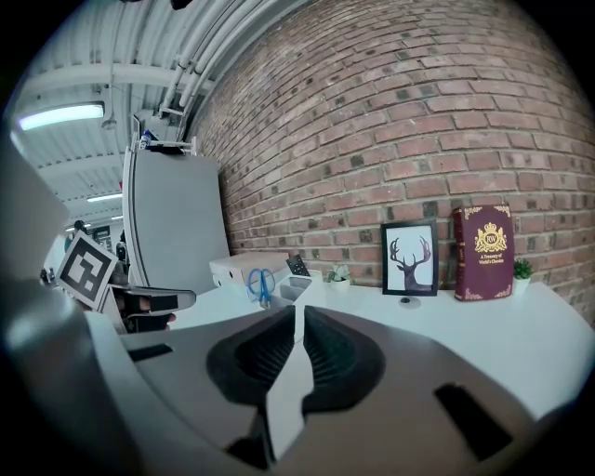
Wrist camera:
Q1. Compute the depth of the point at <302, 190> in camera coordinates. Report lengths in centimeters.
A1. 52.7 centimeters.

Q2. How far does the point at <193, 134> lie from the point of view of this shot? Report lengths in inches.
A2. 51.8 inches.

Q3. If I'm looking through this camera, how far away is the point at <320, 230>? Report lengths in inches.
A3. 20.2 inches.

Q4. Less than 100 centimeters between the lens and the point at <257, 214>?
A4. Yes.

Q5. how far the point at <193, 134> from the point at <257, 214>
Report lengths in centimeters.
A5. 178.4 centimeters.

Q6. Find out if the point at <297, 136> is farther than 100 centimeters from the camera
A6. No.

